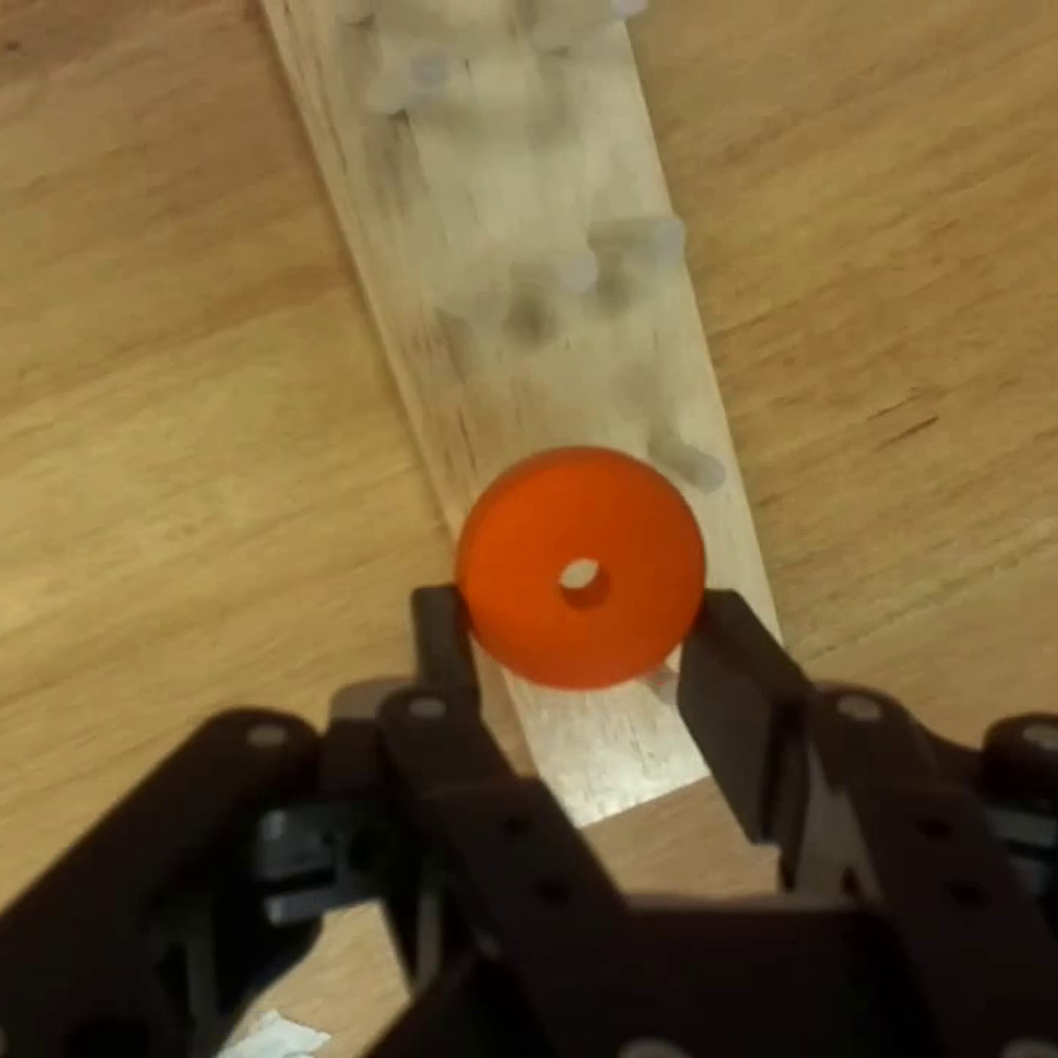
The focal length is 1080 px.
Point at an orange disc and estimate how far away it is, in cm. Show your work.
Pixel: (581, 567)
Edge pixels: (456, 567), (704, 567)
Span in the image = 704 - 456 = 248 px
Real span: about 3.7 cm
Depth = focal length * real span / span in the image = 1080 * 3.7 / 248 = 16.1 cm
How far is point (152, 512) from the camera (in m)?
0.196
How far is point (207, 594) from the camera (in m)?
0.202
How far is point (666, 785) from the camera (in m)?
0.217
